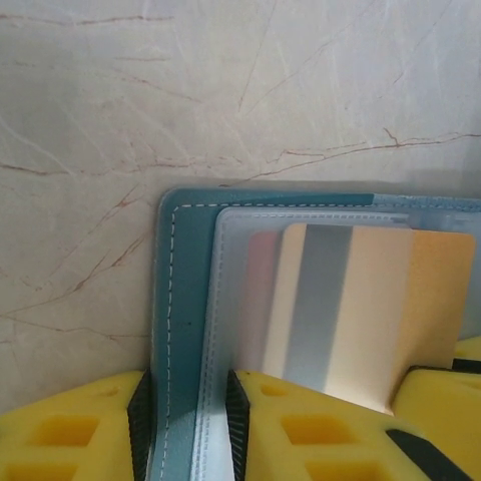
Q: Say whether I should move up or down, in my camera's view, to point at the orange-tan card at x=353, y=311.
A: up
Q: Exercise: find the lateral displacement from the fingertips to the orange-tan card at x=353, y=311.
A: right: 4.2 centimeters
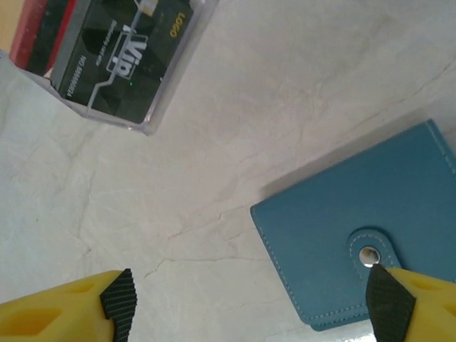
Q: Say whether I should move up or down, in my camera's view, to point at the credit cards.
A: up
Q: Exercise: find the lateral displacement from the fingertips to the credit cards.
A: left: 8.0 centimeters
